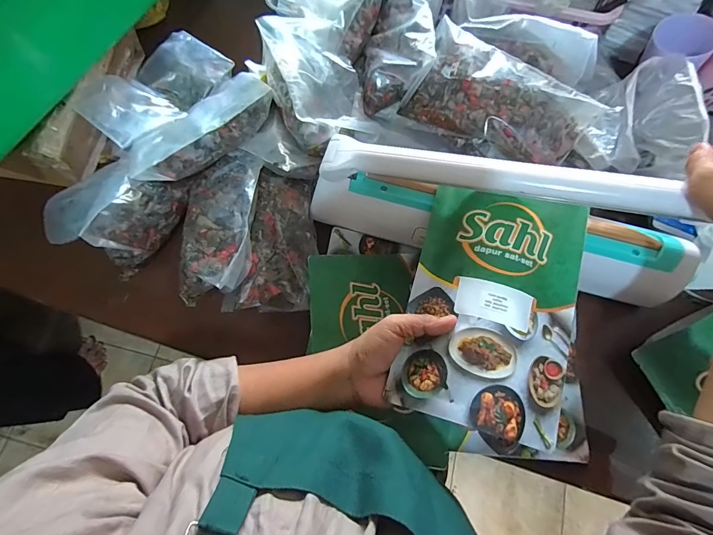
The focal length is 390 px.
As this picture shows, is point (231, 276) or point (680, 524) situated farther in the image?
point (231, 276)

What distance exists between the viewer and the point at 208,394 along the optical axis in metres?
0.342

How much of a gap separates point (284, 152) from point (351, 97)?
11.1 centimetres

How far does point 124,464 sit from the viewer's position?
25.1 centimetres

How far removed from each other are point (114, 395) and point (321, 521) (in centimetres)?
21.4

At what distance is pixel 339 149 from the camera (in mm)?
397

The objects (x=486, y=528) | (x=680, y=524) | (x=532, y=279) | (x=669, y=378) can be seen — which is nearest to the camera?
(x=680, y=524)

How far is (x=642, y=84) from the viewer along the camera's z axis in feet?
1.590

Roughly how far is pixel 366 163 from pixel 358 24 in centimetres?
18.7

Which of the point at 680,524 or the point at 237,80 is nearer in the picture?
the point at 680,524

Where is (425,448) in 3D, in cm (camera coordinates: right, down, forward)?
(7.0, 18.3, 39.2)

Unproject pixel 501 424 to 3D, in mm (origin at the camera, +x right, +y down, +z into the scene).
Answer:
(117, 126, 311)

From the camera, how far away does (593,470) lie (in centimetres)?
38.8

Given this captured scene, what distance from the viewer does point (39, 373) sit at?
1187mm

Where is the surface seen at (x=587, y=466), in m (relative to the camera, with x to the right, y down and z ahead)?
(0.232, 0.200, 0.389)

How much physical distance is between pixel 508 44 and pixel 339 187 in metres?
0.256

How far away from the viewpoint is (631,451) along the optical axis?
1.281 ft

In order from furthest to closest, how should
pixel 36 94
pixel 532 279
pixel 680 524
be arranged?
pixel 36 94 → pixel 532 279 → pixel 680 524

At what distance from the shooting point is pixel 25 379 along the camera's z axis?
45.33 inches

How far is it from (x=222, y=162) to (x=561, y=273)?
1.273 ft

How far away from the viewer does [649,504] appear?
0.928 ft

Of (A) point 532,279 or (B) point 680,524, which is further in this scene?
(A) point 532,279

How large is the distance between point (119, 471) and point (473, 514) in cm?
104.8
